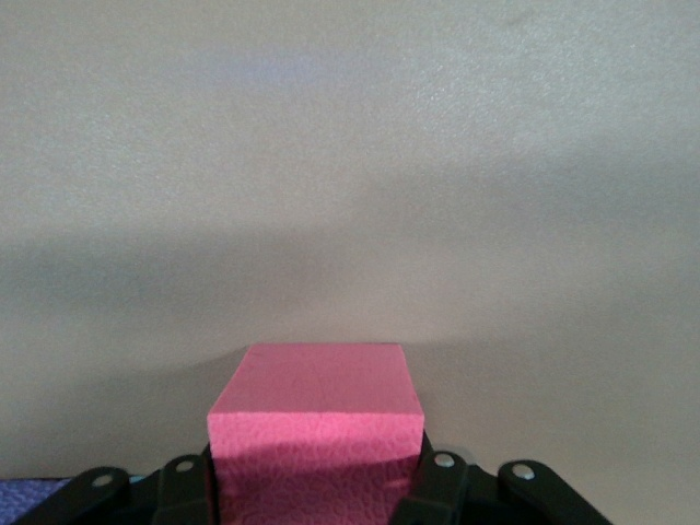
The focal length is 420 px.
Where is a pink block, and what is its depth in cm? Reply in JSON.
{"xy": [314, 423], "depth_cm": 11.0}
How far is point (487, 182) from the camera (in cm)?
15.9
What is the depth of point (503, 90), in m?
0.153
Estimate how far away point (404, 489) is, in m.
0.114
